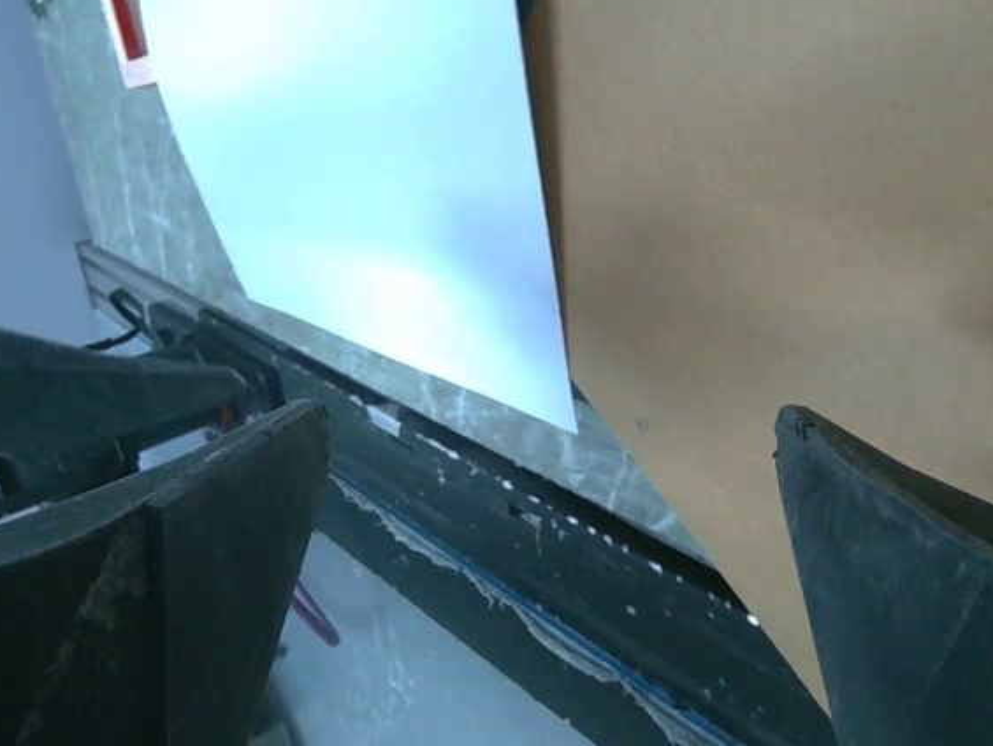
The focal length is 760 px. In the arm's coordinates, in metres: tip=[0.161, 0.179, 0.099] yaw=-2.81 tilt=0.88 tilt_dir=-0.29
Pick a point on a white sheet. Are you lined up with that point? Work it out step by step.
White sheet: pixel (329, 7)
Going straight down, the gripper lands at: (768, 308)
Error right in the picture ≈ -0.201 m
Error up in the picture ≈ 0.073 m
Picture right, in the arm's axes = (cos(yaw), sin(yaw)) = (cos(-2.81), sin(-2.81)) = (-0.946, -0.326)
Picture up, in the arm's axes = (-sin(yaw), cos(yaw)) = (0.326, -0.946)
Move = error right × picture right + error up × picture up = -0.201 × (-0.946, -0.326) + 0.073 × (0.326, -0.946) = (0.214, -0.004) m
Target = tip + move = (0.161, 0.179) + (0.214, -0.004) = (0.375, 0.175) m
Distance to move = √(0.214² + (-0.004)²) = 0.214 m
Lined up (within 0.02 m)? 0.214 ≥ 0.02, so no
